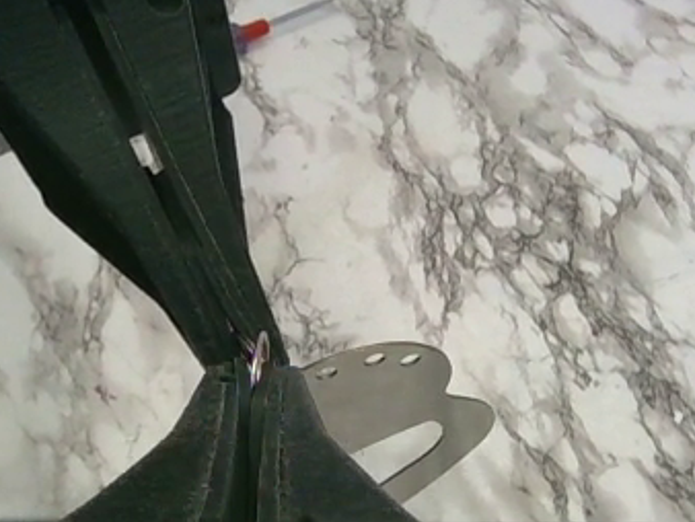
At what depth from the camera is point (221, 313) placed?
0.531 feet

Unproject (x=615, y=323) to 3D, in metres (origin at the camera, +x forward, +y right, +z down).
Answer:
(0.522, 0.170, 0.040)

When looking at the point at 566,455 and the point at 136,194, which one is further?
the point at 566,455

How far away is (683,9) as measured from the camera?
0.751 m

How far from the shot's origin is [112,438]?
42.9 centimetres

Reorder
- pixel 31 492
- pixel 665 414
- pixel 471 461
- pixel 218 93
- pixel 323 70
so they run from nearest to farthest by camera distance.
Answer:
pixel 218 93 < pixel 31 492 < pixel 471 461 < pixel 665 414 < pixel 323 70

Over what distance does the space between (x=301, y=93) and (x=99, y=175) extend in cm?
48.1

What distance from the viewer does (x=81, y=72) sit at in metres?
0.144

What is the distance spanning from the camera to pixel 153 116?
15.0 centimetres

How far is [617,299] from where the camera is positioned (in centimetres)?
53.4

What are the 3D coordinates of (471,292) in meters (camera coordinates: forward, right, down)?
(0.522, 0.079, 0.021)

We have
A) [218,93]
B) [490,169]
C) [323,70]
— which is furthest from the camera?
[323,70]

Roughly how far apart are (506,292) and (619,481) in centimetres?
13.4

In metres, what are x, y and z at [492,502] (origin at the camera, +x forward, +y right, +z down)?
(0.436, 0.078, 0.130)

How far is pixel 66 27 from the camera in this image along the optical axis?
0.468ft

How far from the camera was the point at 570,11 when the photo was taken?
727 millimetres

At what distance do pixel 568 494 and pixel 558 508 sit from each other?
11 millimetres

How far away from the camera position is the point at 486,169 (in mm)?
591

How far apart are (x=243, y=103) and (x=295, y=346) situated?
212 millimetres

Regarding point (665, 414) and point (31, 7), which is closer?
point (31, 7)

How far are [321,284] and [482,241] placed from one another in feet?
0.383

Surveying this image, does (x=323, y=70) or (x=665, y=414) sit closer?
(x=665, y=414)

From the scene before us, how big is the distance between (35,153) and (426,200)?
410mm
